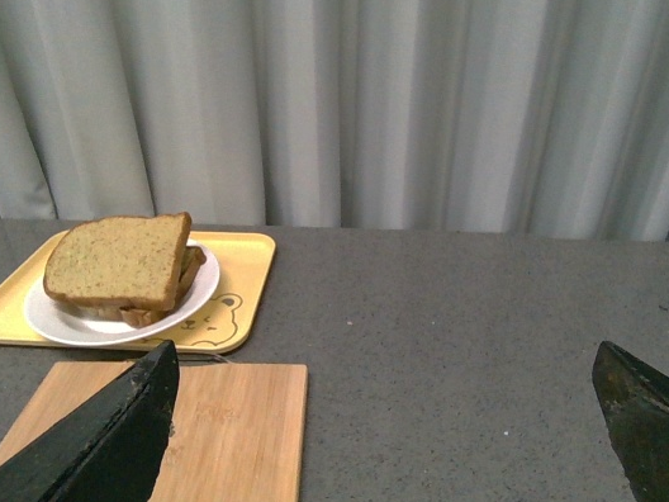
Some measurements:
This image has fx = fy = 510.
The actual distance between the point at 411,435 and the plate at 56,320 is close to 37 cm.
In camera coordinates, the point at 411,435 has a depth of 43 cm.
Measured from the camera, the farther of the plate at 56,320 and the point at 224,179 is the point at 224,179.
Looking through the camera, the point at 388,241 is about 71 cm away.
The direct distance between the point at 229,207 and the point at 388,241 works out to 23 cm.
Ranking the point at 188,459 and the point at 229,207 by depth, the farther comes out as the point at 229,207.
